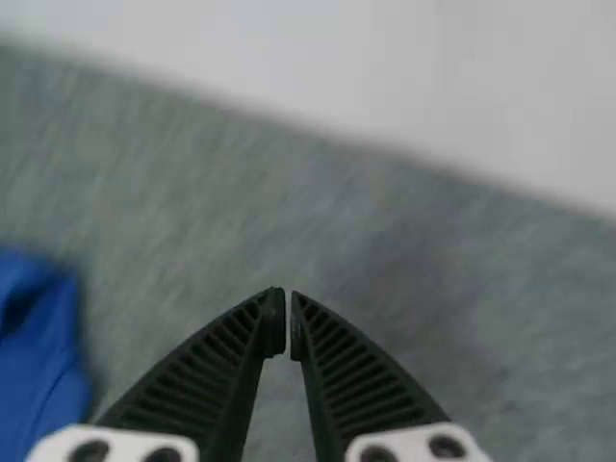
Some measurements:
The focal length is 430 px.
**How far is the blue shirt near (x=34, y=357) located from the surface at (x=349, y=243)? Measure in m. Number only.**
0.184

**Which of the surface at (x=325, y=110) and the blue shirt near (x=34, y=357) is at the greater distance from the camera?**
surface at (x=325, y=110)

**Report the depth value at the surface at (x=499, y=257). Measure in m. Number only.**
0.303

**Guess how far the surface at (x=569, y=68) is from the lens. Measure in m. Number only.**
0.273

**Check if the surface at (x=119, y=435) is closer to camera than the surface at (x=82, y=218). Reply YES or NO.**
YES

